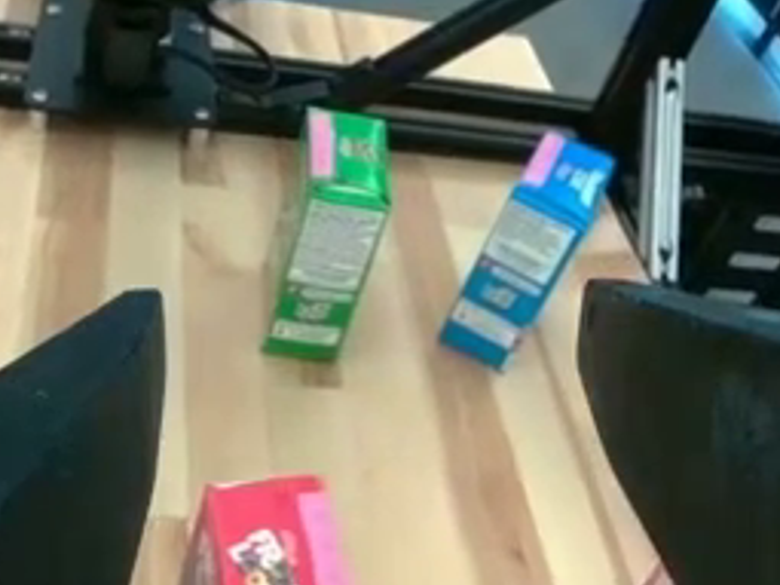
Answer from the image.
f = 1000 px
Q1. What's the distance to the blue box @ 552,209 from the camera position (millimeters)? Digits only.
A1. 520

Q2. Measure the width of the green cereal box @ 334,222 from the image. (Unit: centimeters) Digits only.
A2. 5.0

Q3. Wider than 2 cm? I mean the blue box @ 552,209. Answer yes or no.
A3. yes

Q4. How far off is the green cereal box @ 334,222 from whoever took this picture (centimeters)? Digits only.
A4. 49.3

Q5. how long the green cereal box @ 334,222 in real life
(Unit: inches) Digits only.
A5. 5.5

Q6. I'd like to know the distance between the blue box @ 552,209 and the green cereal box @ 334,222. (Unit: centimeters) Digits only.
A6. 11.9

